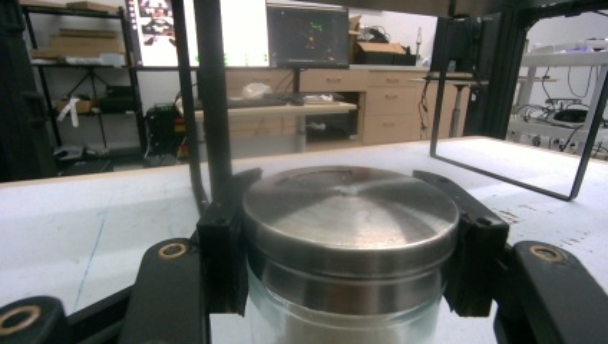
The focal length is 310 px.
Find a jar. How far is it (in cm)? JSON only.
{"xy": [352, 225], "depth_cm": 7.1}
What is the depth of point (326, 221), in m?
0.073
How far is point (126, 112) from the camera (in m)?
2.557
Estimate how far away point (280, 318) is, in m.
0.073
